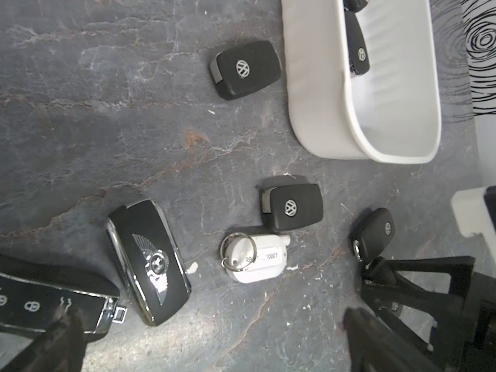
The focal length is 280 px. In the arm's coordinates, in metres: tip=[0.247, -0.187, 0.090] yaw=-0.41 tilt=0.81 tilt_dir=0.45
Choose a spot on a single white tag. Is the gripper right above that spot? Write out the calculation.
Single white tag: at (253, 259)
Where the gripper would land: (146, 277)
Error right in the image ~ 0.076 m
Error up in the image ~ 0.000 m
Image right, in the arm's axes = (cos(yaw), sin(yaw)) = (cos(-0.41), sin(-0.41)) = (0.917, -0.399)
Image up, in the arm's axes = (-sin(yaw), cos(yaw)) = (0.399, 0.917)
Move = error right * image right + error up * image up = 0.076 * (0.917, -0.399) + 0.000 * (0.399, 0.917) = (0.070, -0.030) m
Goal = tip + move = (0.247, -0.187) + (0.070, -0.030) = (0.317, -0.217) m
Distance to move = sqrt(0.070**2 + (-0.030)**2) = 0.076 m
Lined up (within 0.02 m)? 0.076 >= 0.02, so no
